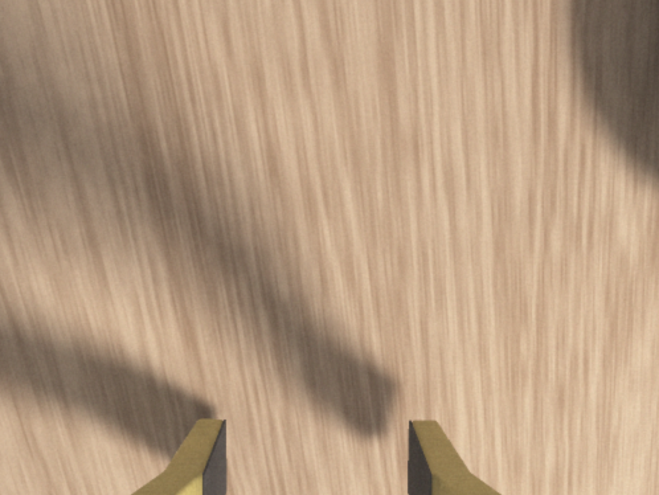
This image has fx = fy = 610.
Tell me which of the surface at column 633, row 421 and the surface at column 516, row 148 sits nearer to the lens. -> surface at column 516, row 148
Where along the depth axis is the surface at column 544, row 223, counting from the camera (cm)? Number only. -> 16.7
What's the depth to the surface at column 522, row 269 (cm)? Number only. -> 17.0
